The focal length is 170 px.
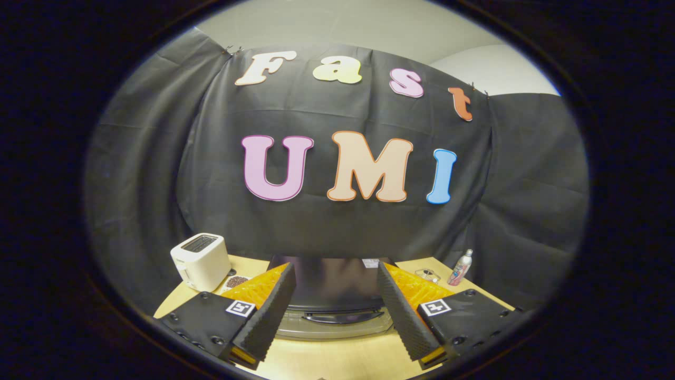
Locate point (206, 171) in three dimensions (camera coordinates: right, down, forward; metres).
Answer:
(-0.609, -0.131, 0.599)

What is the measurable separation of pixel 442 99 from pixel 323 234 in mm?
1037

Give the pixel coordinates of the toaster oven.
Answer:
(333, 288)

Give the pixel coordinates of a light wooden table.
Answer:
(326, 359)

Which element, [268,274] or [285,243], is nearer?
[268,274]

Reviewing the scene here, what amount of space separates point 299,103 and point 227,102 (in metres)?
0.382

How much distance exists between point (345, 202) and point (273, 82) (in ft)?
2.423

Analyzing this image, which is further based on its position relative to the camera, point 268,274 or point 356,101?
point 356,101

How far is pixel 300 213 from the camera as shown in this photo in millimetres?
680

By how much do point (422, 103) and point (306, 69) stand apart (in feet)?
2.017

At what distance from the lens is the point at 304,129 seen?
2.093 ft

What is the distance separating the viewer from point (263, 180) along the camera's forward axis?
645 mm

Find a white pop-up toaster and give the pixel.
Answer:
(201,261)

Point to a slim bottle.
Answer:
[461, 268]

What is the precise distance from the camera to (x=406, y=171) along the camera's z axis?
71.3cm

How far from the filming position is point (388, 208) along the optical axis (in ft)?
2.374

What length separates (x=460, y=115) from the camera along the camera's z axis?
731mm

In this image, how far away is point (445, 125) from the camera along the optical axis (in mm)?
722

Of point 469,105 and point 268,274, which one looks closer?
point 268,274

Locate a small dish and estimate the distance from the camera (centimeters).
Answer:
[235,281], 43.2 centimeters

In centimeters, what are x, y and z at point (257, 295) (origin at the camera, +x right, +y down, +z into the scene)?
(-5.2, 6.9, 8.0)

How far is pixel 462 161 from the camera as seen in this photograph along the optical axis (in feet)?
2.497
